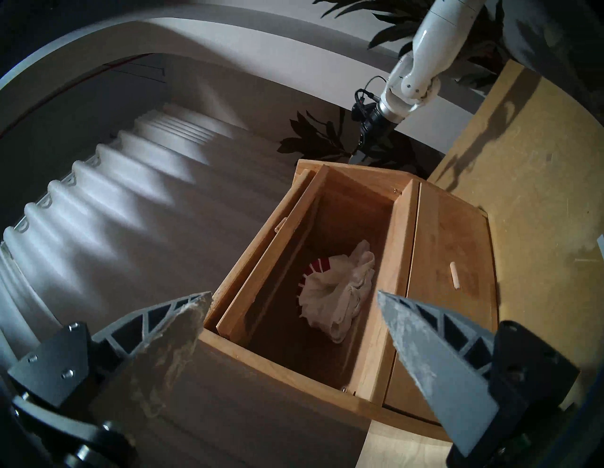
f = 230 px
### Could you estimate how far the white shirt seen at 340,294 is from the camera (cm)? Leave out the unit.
38.0

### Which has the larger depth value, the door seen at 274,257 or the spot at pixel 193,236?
spot at pixel 193,236

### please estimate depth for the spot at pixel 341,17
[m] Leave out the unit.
1.096

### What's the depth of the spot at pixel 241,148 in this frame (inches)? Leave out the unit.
69.9

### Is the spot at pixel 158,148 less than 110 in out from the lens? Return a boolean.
True

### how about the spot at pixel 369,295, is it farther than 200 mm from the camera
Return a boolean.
True

